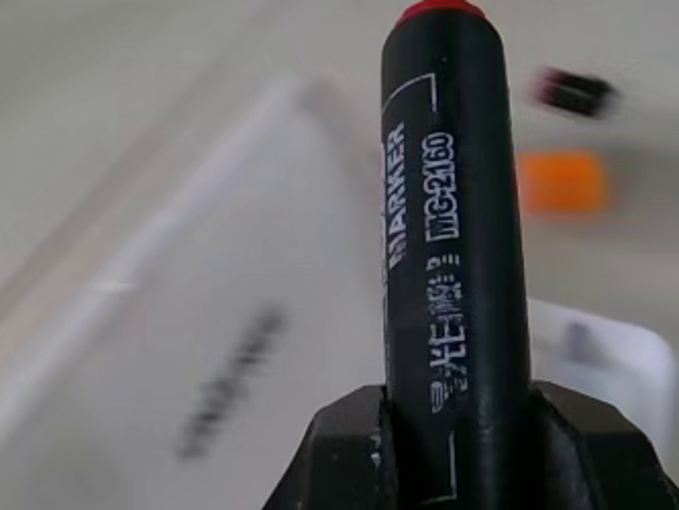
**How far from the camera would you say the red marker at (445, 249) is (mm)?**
94 millimeters.

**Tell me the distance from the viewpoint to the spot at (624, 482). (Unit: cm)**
6.7 centimeters.

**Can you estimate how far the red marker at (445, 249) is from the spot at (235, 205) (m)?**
0.137 meters.

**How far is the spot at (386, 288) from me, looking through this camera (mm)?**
97 millimeters.

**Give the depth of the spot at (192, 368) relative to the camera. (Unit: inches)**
7.9 inches.

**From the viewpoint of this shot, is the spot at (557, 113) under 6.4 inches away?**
No.

